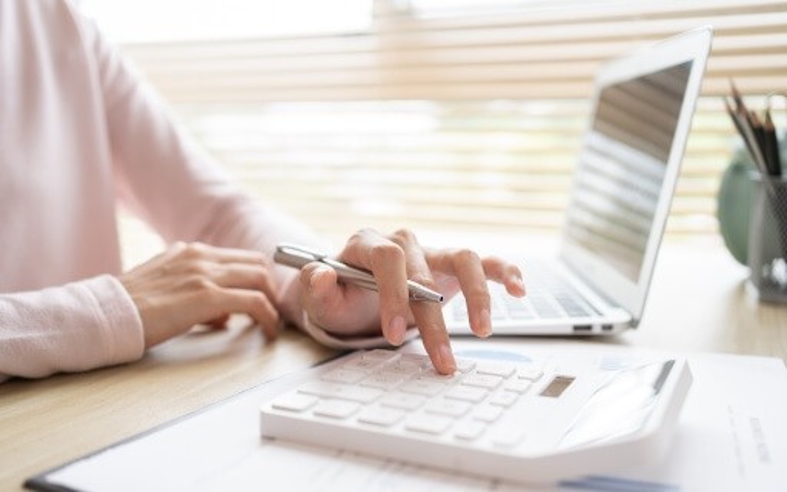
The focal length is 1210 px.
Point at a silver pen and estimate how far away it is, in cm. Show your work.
Pixel: (346, 271)
Edges: (277, 249), (441, 300)
Size in pixels = sqrt((441 - 277)**2 + (300 - 249)**2) = 172 px
Actual size ~ 11.4 cm
Depth = focal length * actual size / size in pixels = 1210 * 11.4 / 172 = 80.2 cm
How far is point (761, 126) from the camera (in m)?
0.95
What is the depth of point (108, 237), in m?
1.00
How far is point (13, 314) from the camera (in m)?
0.73
